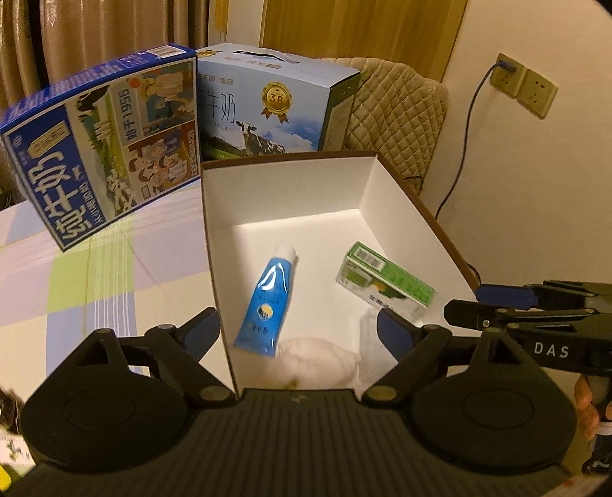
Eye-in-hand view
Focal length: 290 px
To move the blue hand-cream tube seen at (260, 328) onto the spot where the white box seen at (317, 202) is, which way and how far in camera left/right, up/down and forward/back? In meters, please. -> 0.072 right / 0.157 up / 0.114 forward
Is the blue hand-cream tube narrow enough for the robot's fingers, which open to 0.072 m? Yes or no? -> Yes.
